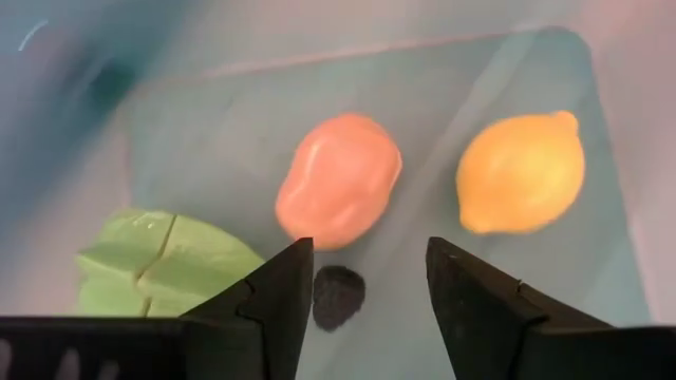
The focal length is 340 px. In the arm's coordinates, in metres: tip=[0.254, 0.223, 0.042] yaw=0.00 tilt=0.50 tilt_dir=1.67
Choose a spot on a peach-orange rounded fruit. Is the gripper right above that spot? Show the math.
Peach-orange rounded fruit: pixel (338, 179)
Spot straight below the gripper: (369, 250)
Gap right in the image ≈ -0.011 m
Gap up in the image ≈ 0.025 m
Image right, in the arm's axes = (cos(yaw), sin(yaw)) = (cos(0.00), sin(0.00)) = (1.000, 0.000)
Image up, in the arm's axes = (-sin(yaw), cos(yaw)) = (0.000, 1.000)
Move = gap right * image right + gap up * image up = -0.011 * (1.000, 0.000) + 0.025 * (0.000, 1.000) = (-0.011, 0.025) m
Goal = tip + move = (0.254, 0.223) + (-0.011, 0.025) = (0.243, 0.248) m
Length of the move = sqrt((-0.011)^2 + 0.025^2) = 0.027 m
Lined up (within 0.02 m)? 0.027 >= 0.02, so no
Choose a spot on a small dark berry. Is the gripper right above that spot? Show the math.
Small dark berry: pixel (338, 296)
Spot straight below the gripper: (369, 250)
Gap right in the image ≈ -0.014 m
Gap up in the image ≈ -0.020 m
Image right, in the arm's axes = (cos(yaw), sin(yaw)) = (cos(0.00), sin(0.00)) = (1.000, 0.000)
Image up, in the arm's axes = (-sin(yaw), cos(yaw)) = (0.000, 1.000)
Move = gap right * image right + gap up * image up = -0.014 * (1.000, 0.000) + (-0.020) * (0.000, 1.000) = (-0.014, -0.020) m
Goal = tip + move = (0.254, 0.223) + (-0.014, -0.020) = (0.240, 0.203) m
Length of the move = sqrt((-0.014)^2 + (-0.020)^2) = 0.024 m
Lined up (within 0.02 m)? 0.024 >= 0.02, so no
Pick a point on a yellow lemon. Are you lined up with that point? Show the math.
Yellow lemon: pixel (520, 171)
Spot straight below the gripper: (369, 250)
Gap right in the image ≈ 0.051 m
Gap up in the image ≈ 0.027 m
Image right, in the arm's axes = (cos(yaw), sin(yaw)) = (cos(0.00), sin(0.00)) = (1.000, 0.000)
Image up, in the arm's axes = (-sin(yaw), cos(yaw)) = (0.000, 1.000)
Move = gap right * image right + gap up * image up = 0.051 * (1.000, 0.000) + 0.027 * (0.000, 1.000) = (0.051, 0.027) m
Goal = tip + move = (0.254, 0.223) + (0.051, 0.027) = (0.305, 0.250) m
Length of the move = sqrt(0.051^2 + 0.027^2) = 0.058 m
Lined up (within 0.02 m)? 0.058 >= 0.02, so no
